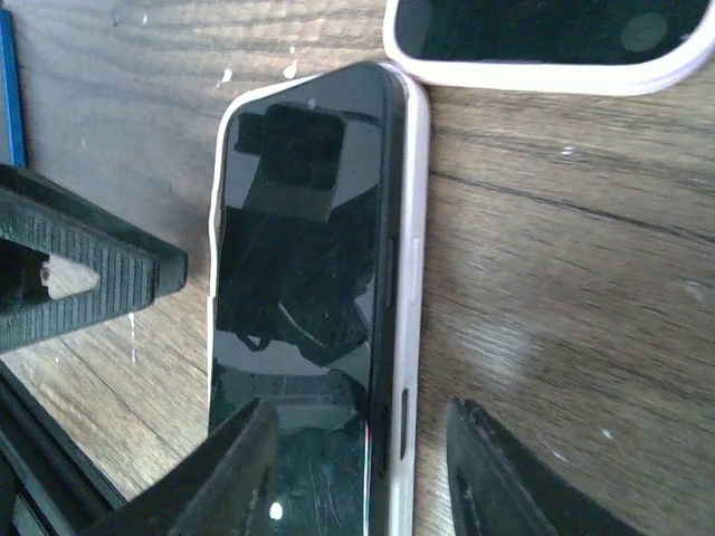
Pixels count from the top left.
From the end effector fingertips to the phone at column 318, row 195 it is 0.062 metres.
